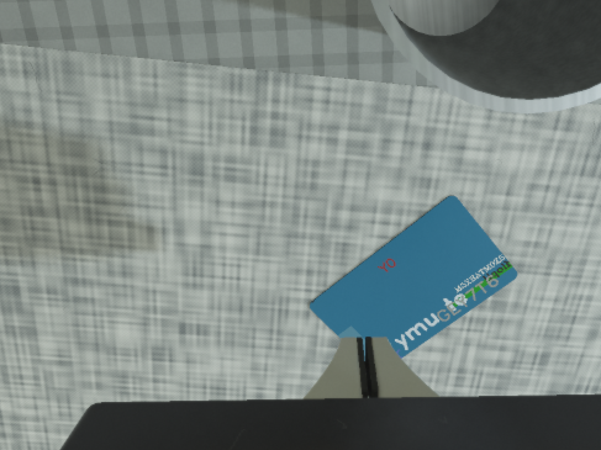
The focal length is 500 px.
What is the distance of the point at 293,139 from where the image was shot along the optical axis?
0.689 ft

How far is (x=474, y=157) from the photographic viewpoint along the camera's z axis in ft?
0.686

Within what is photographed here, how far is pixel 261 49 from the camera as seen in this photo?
0.198 metres

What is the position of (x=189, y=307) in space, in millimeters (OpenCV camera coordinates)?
(-53, 39, 242)

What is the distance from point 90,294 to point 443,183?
170 millimetres

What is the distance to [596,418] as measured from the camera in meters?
0.104

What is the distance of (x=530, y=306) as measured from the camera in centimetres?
23.5

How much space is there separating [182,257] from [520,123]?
0.522 ft

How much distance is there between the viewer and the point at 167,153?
21.5 cm

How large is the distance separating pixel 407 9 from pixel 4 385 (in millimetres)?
261

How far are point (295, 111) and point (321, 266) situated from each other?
0.236ft

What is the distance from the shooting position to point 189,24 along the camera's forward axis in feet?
0.642

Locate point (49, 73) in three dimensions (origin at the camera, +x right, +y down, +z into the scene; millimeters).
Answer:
(-99, -60, 205)

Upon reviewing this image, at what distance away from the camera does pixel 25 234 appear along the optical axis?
231 millimetres
